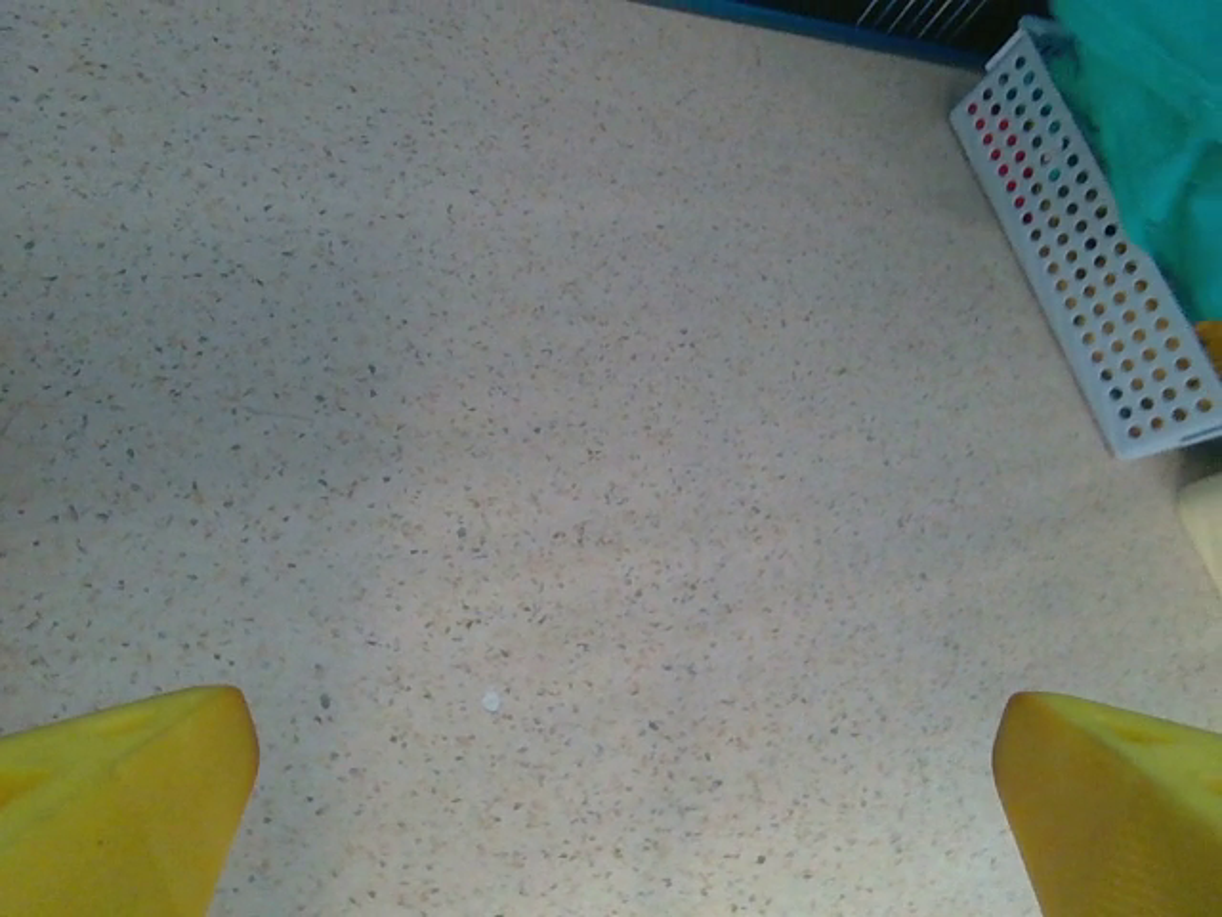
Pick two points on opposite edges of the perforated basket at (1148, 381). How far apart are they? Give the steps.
Actual span ≈ 31.5 cm
Edge pixels: (993, 57), (1176, 446)
Span in pixels = sqrt((1176 - 993)^2 + (446 - 57)^2) = 430 px
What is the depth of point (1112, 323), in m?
0.514
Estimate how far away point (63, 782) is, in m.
0.067
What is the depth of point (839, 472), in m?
0.419
